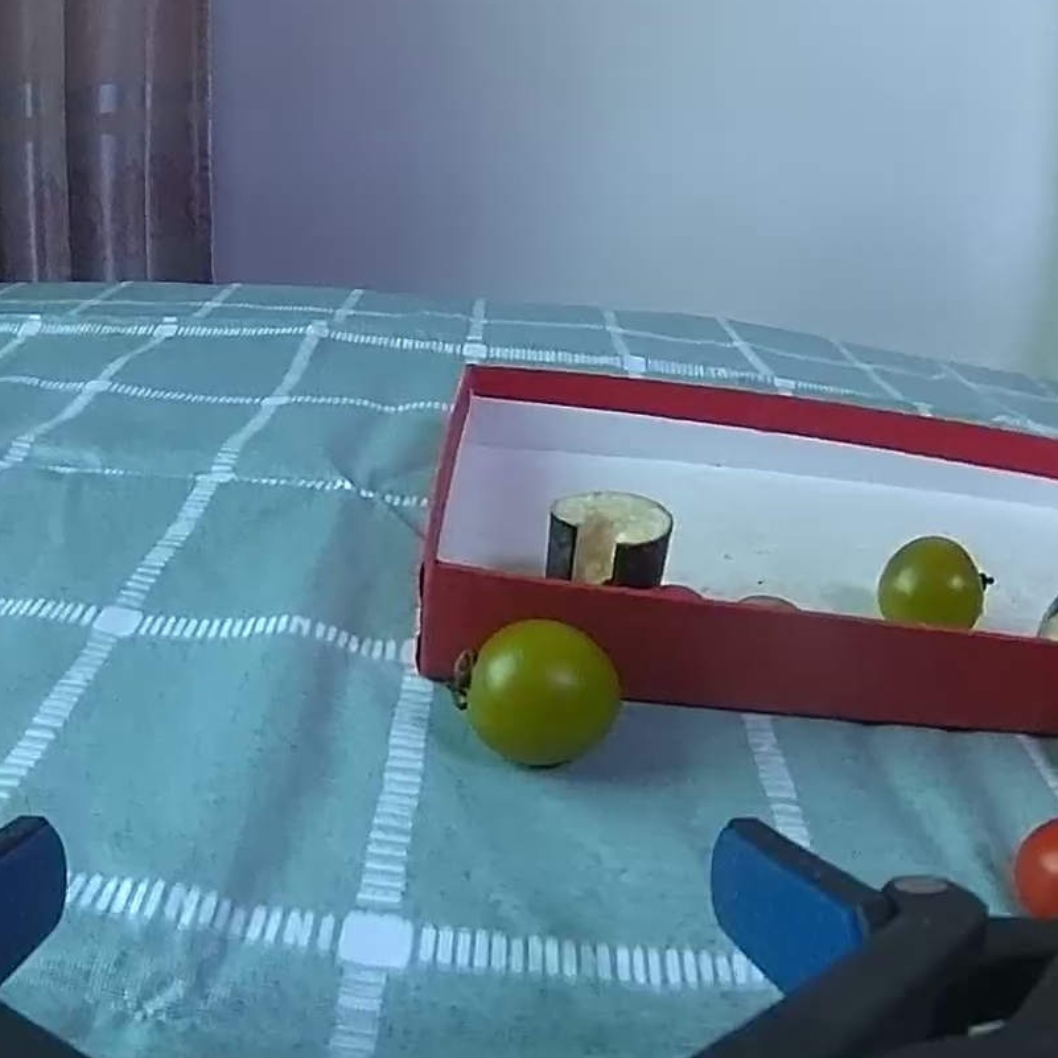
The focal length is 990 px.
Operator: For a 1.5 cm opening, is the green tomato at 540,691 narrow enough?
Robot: No.
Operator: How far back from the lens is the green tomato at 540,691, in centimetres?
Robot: Measured from the camera, the green tomato at 540,691 is 21.7 cm away.
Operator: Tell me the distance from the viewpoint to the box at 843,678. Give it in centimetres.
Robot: The distance from the camera to the box at 843,678 is 23.9 cm.
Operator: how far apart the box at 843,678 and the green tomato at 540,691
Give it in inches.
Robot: The direct distance between the box at 843,678 and the green tomato at 540,691 works out to 3.5 in.
